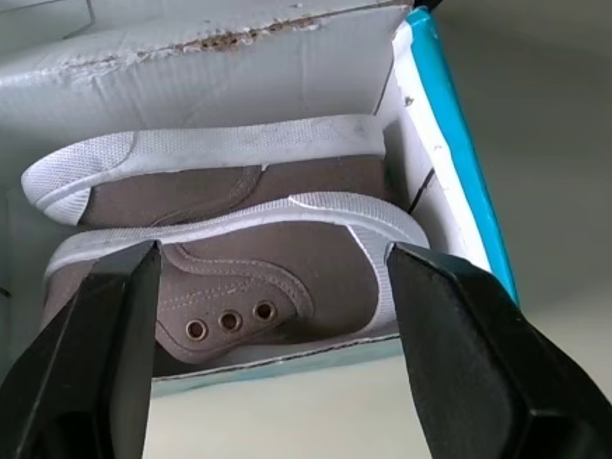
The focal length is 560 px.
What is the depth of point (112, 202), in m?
0.232
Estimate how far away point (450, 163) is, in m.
0.191
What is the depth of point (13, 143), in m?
0.255
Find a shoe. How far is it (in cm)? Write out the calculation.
Position in the image: (287, 270)
Edge pixels: (226, 214), (243, 343)
Span in the image = √((243 − 226)² + (343 − 214)²) = 130 px
Actual span ≈ 4.9 cm
Distance = focal length × actual span ÷ span in the image = 560 × 4.9 ÷ 130 = 21.1 cm
